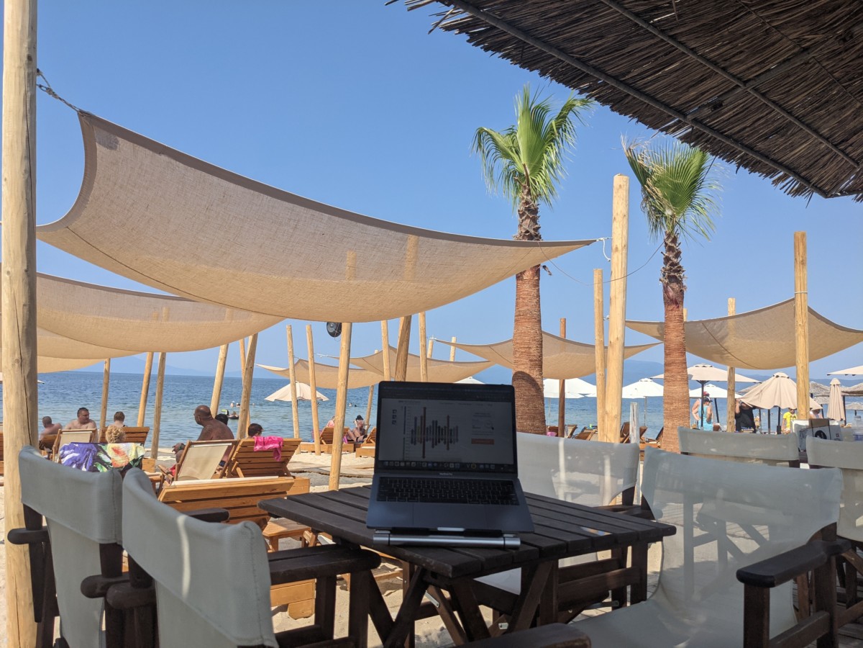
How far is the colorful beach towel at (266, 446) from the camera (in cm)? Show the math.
Edge pixels: (253, 447), (282, 447)
Physical span ≈ 25.1 cm
Apparent span = 282 − 253 = 29 px
Focal length ≈ 690 px
Depth = focal length × physical span / apparent span = 690 × 25.1 / 29 = 597.2 cm
